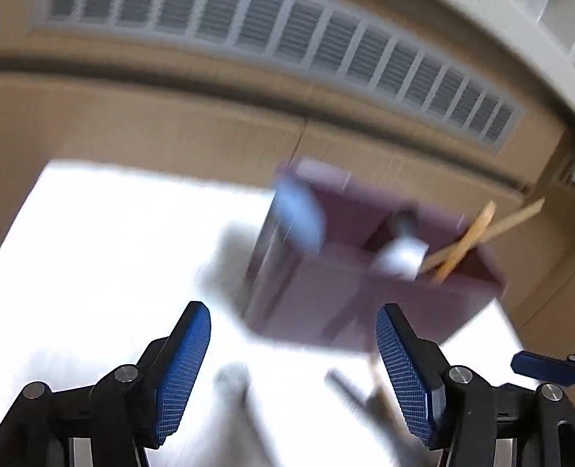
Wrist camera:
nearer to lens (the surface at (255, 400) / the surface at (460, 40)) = the surface at (255, 400)
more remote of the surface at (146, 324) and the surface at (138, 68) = the surface at (138, 68)
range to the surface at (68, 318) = 19 cm
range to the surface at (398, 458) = 19 cm
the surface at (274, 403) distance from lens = 20 cm
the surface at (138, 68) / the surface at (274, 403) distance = 30 cm
